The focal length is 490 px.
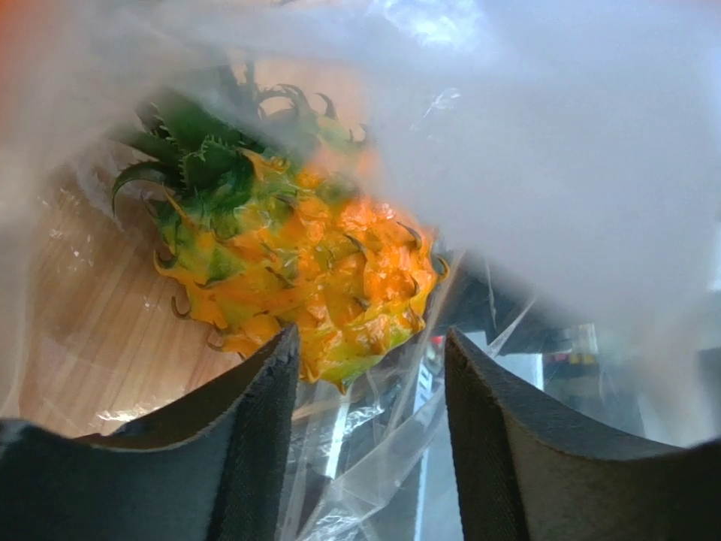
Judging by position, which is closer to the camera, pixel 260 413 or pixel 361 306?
pixel 260 413

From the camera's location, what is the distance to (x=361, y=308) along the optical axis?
18.3cm

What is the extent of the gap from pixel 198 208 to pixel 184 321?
0.196ft

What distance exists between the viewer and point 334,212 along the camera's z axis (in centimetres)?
17.6

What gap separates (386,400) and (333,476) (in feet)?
0.254

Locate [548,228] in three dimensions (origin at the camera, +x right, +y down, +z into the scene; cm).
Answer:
(13.1, -2.9, 33.5)

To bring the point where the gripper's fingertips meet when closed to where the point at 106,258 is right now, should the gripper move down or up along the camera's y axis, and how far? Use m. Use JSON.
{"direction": "up", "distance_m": 0.025}

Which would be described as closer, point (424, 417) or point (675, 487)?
point (675, 487)

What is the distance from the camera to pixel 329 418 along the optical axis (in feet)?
0.937

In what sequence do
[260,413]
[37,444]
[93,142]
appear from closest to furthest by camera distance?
[37,444] → [260,413] → [93,142]

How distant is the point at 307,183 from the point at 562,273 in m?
0.238

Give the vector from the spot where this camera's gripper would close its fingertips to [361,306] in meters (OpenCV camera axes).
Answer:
(-0.003, -0.007, 0.034)

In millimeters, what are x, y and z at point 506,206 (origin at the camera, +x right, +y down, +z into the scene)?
(98, -43, 326)

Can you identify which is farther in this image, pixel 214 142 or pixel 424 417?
pixel 424 417

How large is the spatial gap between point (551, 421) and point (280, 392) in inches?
2.53

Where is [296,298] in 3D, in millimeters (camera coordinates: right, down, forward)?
(-24, 11, 184)

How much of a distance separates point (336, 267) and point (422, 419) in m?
0.247

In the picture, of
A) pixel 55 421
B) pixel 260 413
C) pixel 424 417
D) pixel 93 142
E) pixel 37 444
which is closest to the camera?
pixel 37 444

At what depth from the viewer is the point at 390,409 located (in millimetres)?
346

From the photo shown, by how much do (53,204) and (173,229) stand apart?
40 mm

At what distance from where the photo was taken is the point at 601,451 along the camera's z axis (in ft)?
0.191

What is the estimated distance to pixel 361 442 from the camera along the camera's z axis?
12.18 inches

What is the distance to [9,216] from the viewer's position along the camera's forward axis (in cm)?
15.7

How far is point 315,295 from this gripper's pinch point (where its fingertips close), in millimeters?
41

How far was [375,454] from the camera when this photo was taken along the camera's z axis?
320 millimetres

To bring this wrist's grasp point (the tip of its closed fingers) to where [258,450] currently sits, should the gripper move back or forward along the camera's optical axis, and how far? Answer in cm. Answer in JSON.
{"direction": "back", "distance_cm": 5.3}

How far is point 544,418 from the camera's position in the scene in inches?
3.13
